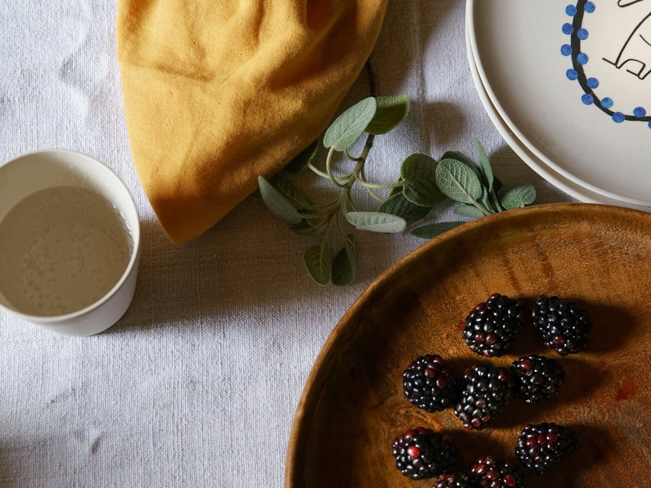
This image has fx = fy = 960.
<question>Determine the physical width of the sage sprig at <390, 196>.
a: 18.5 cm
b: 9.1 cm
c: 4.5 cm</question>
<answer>b</answer>
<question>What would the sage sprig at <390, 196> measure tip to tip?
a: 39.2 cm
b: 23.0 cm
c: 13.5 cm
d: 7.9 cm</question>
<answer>c</answer>
